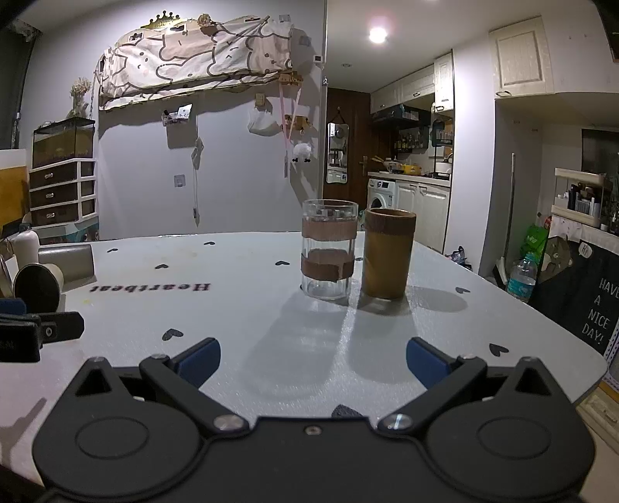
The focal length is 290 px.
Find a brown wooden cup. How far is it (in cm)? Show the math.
Position in the image: (388, 254)
Edge pixels: (363, 251), (410, 256)
Span in the image = sqrt((410 - 363)**2 + (256 - 251)**2) = 47 px
True span ~ 6.7 cm
Distance from the camera = focal length * true span / span in the image = 290 * 6.7 / 47 = 41.3 cm
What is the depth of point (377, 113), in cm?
303.8
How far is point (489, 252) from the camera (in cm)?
160.2
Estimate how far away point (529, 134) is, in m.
1.377
